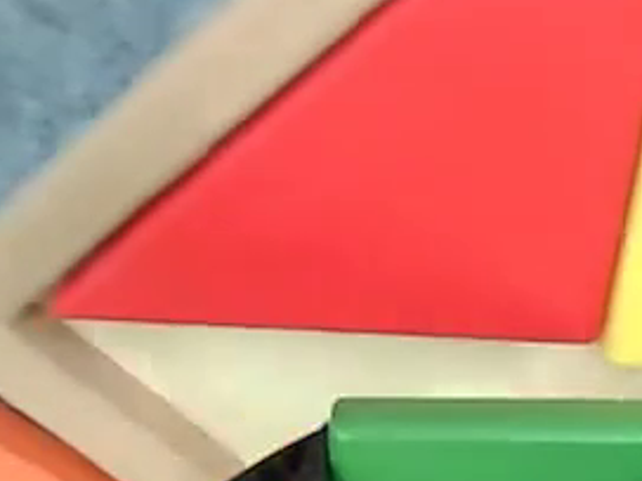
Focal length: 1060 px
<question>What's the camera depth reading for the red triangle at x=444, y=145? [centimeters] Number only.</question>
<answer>11.5</answer>
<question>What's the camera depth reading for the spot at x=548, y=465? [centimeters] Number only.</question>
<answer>10.9</answer>
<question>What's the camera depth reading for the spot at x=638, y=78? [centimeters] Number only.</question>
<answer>10.9</answer>
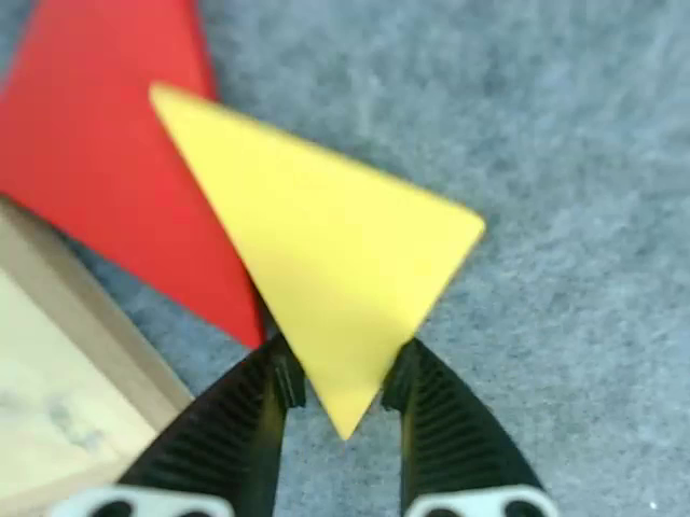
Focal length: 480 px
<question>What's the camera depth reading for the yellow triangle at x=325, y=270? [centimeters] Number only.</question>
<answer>10.3</answer>
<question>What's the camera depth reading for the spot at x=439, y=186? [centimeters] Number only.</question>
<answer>10.7</answer>
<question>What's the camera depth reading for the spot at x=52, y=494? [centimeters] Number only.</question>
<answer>14.5</answer>
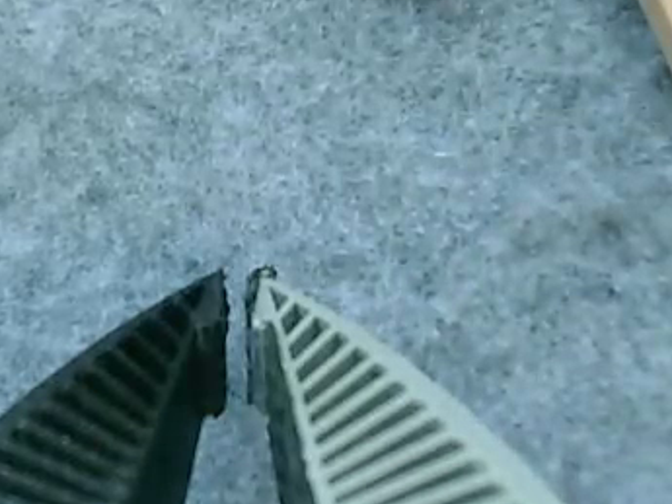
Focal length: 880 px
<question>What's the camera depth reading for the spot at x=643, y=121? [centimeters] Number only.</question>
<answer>12.5</answer>
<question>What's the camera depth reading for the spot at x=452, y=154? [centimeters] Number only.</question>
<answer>12.6</answer>
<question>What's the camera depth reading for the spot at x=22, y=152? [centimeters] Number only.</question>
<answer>13.0</answer>
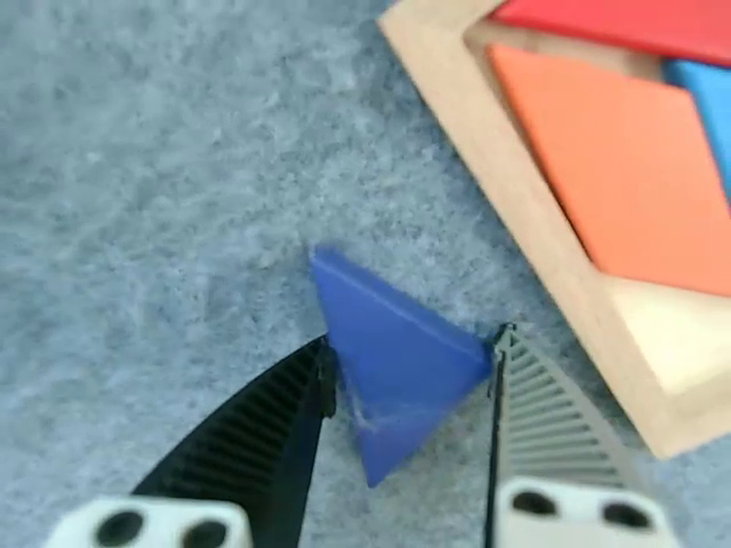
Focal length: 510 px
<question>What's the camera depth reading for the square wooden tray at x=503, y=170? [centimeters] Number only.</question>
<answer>9.2</answer>
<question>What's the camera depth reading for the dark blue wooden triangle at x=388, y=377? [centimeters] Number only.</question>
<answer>11.6</answer>
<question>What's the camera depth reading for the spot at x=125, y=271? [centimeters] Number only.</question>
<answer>11.0</answer>
